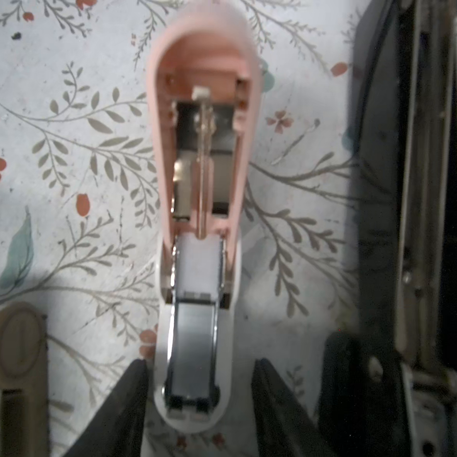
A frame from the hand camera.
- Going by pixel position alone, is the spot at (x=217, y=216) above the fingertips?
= yes
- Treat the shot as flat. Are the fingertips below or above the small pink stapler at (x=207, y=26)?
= below
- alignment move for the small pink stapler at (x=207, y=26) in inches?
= right 0.1, then up 3.8
